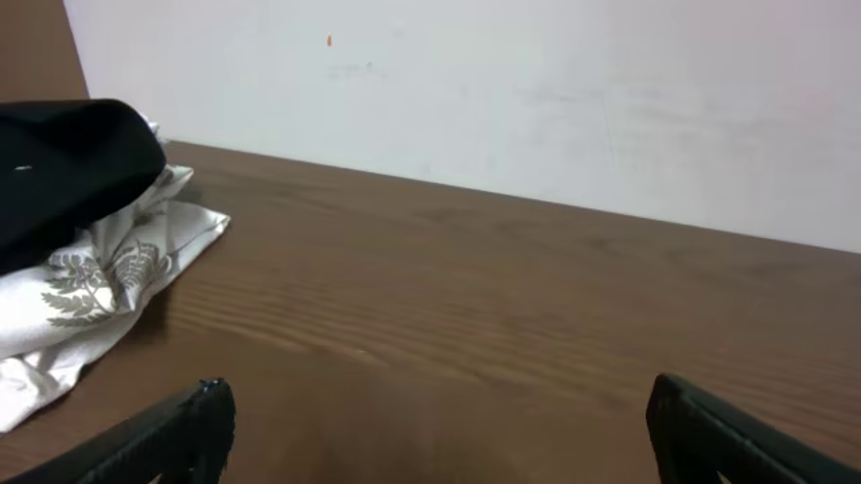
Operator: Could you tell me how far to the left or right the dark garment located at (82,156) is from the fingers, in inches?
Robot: 9.0 inches left
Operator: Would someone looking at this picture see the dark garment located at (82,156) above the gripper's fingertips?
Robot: yes
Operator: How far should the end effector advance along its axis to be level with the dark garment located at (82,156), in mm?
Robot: 205 millimeters
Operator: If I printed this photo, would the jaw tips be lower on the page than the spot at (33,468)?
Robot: no
